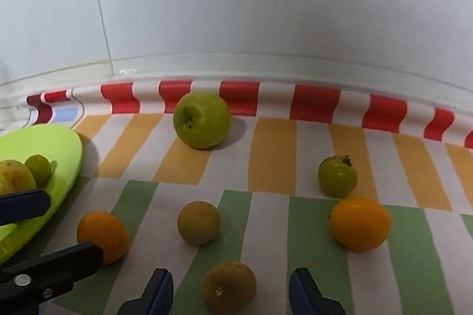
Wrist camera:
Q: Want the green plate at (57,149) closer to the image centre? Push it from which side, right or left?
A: left
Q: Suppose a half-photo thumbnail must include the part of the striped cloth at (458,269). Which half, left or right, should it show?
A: right
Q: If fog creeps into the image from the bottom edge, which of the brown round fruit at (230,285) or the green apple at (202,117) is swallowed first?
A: the brown round fruit
